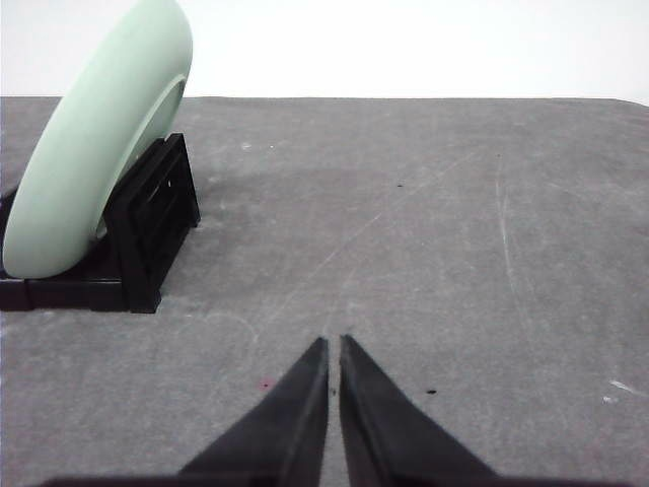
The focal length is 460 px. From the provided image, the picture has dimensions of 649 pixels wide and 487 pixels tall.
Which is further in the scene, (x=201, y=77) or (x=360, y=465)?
(x=201, y=77)

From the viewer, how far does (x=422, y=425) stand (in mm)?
79

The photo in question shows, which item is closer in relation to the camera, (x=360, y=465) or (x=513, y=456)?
(x=360, y=465)

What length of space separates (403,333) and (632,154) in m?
0.394

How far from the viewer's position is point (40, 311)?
299 millimetres

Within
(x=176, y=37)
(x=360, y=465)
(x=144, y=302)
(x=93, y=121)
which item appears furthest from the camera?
(x=144, y=302)

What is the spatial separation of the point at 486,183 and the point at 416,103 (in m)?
0.253

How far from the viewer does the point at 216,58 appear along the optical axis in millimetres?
656

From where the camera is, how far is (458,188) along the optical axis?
0.442 metres

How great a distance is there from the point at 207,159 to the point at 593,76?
1.833ft

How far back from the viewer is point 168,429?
0.748 ft

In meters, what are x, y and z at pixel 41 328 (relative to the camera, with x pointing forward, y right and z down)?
(0.286, -0.182, 0.053)

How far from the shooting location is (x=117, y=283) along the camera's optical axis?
29.0 centimetres

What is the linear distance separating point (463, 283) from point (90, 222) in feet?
0.782

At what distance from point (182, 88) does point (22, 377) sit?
198 mm

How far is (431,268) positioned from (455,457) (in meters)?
0.272

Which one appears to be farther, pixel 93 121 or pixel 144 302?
pixel 144 302

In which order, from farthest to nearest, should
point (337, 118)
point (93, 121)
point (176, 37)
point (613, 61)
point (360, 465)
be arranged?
point (613, 61)
point (337, 118)
point (176, 37)
point (93, 121)
point (360, 465)

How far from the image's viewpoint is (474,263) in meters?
0.342

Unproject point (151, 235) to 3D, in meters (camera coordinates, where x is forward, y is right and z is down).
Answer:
(0.300, -0.119, -0.004)

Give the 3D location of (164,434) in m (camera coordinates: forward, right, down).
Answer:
(0.226, -0.083, 0.094)

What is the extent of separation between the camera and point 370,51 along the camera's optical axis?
2.133 ft

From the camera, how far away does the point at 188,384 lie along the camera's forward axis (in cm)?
25.1
